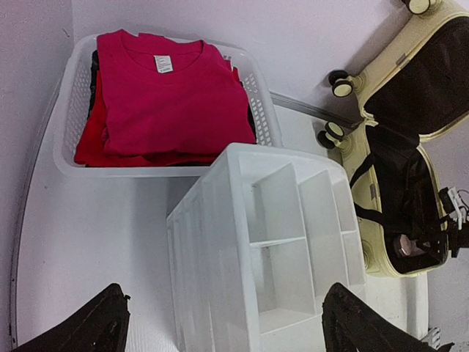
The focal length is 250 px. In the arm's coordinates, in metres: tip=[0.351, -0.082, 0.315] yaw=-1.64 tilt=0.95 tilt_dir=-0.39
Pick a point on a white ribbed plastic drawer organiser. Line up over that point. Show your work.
White ribbed plastic drawer organiser: pixel (220, 257)
Where the gripper would land: (149, 283)
Offset right in the image ≈ 0.026 m
Offset up in the image ≈ 0.027 m
Image right, in the arm's axes = (cos(yaw), sin(yaw)) = (cos(-1.64), sin(-1.64)) = (-0.069, -0.998)
Image up, in the arm's axes = (-sin(yaw), cos(yaw)) = (0.998, -0.069)
Move = offset right · image right + offset up · image up = 0.026 · (-0.069, -0.998) + 0.027 · (0.998, -0.069) = (0.025, -0.028) m
Target = tip + move = (0.351, -0.082) + (0.025, -0.028) = (0.376, -0.110) m
Distance to move = √(0.025² + (-0.028)²) = 0.038 m
Lined up already (within 0.02 m)? 0.038 ≥ 0.02, so no
